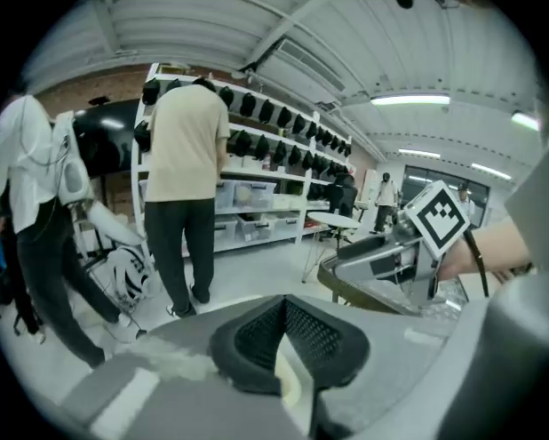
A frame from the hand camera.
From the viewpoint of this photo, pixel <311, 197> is 194 cm away.
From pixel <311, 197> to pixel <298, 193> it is 24 cm.
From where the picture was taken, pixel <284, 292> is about 112 cm away.
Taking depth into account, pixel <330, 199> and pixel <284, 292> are 155 cm apart.
